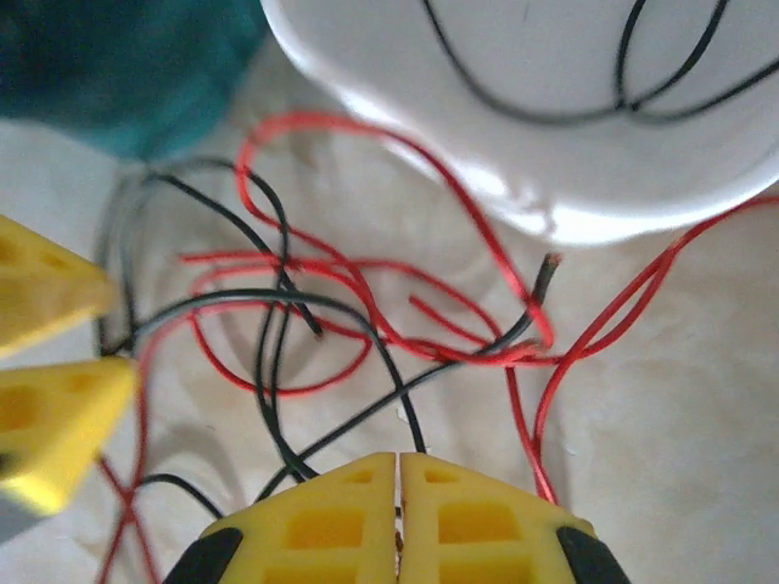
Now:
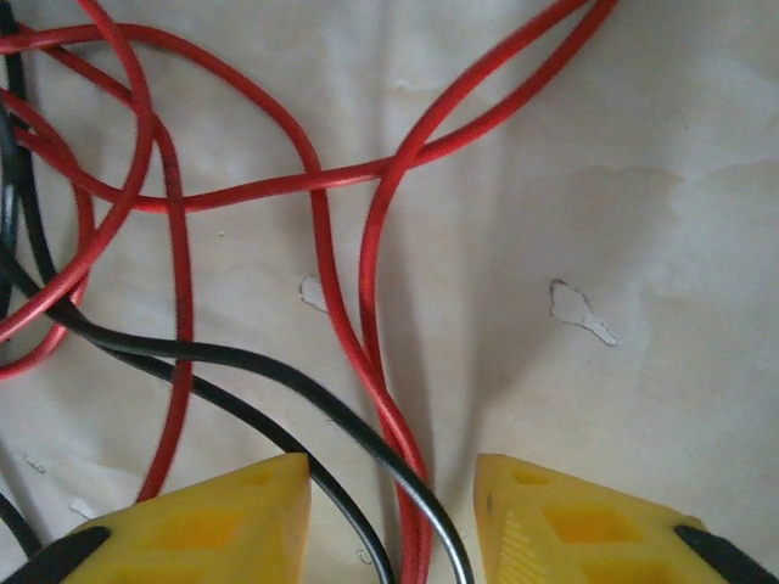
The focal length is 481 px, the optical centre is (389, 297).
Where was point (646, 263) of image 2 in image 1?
[590, 410]
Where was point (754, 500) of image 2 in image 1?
[656, 553]
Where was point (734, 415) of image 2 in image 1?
[642, 500]
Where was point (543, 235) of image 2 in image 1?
[535, 391]
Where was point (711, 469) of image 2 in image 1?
[631, 532]
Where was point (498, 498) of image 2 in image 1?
on the gripper
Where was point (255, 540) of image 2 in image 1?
on the gripper
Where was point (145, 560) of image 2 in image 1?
on the gripper
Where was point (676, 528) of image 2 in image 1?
on the gripper
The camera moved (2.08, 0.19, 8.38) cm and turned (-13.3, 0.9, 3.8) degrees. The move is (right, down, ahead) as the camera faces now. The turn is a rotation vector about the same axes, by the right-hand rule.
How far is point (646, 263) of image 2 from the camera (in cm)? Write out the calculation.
Match in image 1: (590, 410)
Lens distortion: small
With the camera's turn undone = (590, 410) rotated by (13.3, -0.9, -3.8) degrees = (580, 283)
Shift in x = 580 - 646 = -66 px
Pixels from centre = 580 - 389 = 191 px
Depth = (focal length × move right - pixels from centre × move ahead) / shift = (481 × 2.08 - 191 × 8.38) / (-66) = (1000.48 - 1600.58) / (-66) = -600.1 / (-66) = 9.1 cm
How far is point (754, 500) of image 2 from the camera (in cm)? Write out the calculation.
Match in image 1: (656, 553)
Lens distortion: small
With the camera's turn undone = (656, 553) rotated by (13.3, -0.9, -3.8) degrees = (636, 406)
Shift in x = 636 - 754 = -118 px
Pixels from centre = 636 - 389 = 247 px
Depth = (focal length × move right - pixels from centre × move ahead) / shift = (481 × 2.08 - 247 × 8.38) / (-118) = (1000.48 - 2069.86) / (-118) = -1069.38 / (-118) = 9.1 cm
